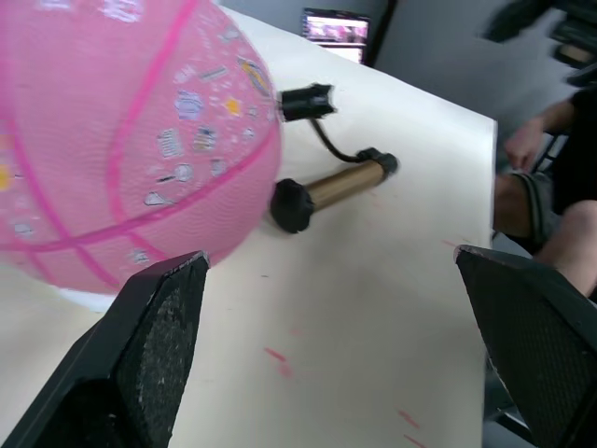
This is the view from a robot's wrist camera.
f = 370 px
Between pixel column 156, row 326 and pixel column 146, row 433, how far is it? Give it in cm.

1.8 cm

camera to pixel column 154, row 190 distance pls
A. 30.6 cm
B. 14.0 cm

B

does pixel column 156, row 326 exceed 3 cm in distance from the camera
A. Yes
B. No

A

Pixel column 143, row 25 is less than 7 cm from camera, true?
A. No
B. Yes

A

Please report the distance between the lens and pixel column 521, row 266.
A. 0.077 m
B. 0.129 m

A

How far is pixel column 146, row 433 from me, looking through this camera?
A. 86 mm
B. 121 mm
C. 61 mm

C

